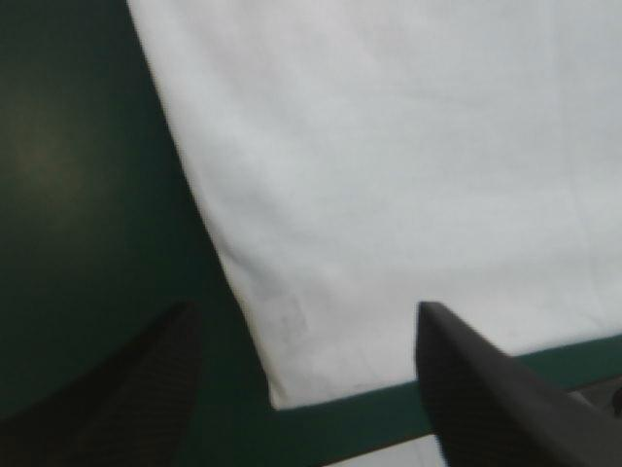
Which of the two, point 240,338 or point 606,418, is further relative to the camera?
point 240,338

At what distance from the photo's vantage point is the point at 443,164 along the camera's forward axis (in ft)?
0.553

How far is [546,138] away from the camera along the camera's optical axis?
17.2cm

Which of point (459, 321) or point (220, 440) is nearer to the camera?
point (459, 321)

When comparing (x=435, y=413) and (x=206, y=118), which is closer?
(x=435, y=413)

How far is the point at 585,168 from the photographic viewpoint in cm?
17.7

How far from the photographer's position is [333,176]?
0.163 m

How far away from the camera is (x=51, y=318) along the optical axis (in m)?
0.162

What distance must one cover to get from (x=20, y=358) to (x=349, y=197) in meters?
0.124

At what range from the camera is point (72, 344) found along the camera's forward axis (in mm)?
166

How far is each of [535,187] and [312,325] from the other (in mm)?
96

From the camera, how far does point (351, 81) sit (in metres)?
0.155

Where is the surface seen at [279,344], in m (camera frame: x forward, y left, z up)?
(0.178, 0.010, -0.050)

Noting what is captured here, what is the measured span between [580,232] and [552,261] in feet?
0.049

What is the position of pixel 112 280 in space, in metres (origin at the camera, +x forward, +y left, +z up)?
(0.161, 0.065, -0.024)

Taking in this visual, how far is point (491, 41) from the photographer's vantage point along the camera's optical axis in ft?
0.520

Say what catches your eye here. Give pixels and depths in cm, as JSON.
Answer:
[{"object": "teal-green cover", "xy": [78, 195], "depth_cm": 15.2}, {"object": "T-shirt", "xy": [390, 175], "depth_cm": 16.6}]

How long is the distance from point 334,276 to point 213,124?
69mm
